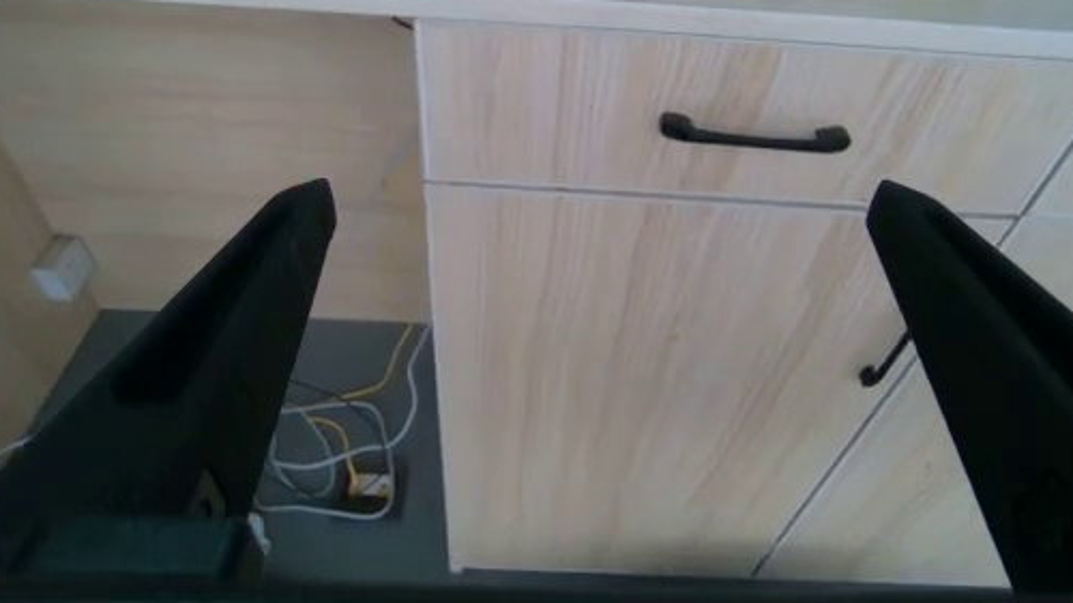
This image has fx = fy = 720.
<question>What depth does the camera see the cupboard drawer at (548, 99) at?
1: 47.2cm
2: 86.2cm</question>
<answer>1</answer>
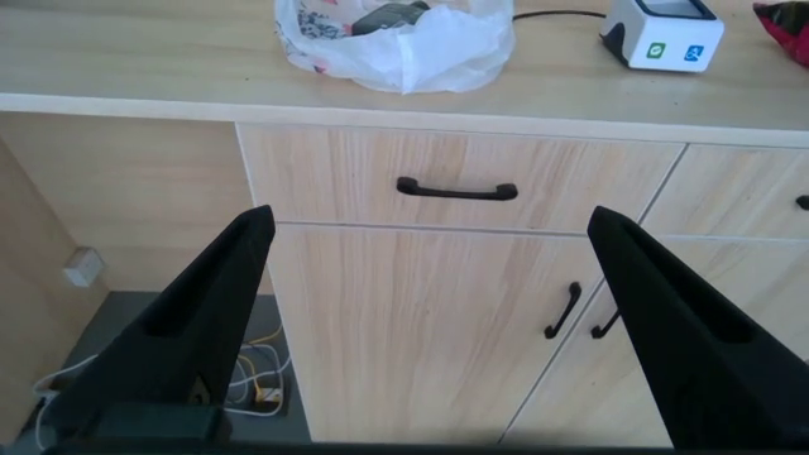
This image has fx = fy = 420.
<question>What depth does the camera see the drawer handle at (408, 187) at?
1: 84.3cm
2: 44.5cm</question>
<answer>2</answer>
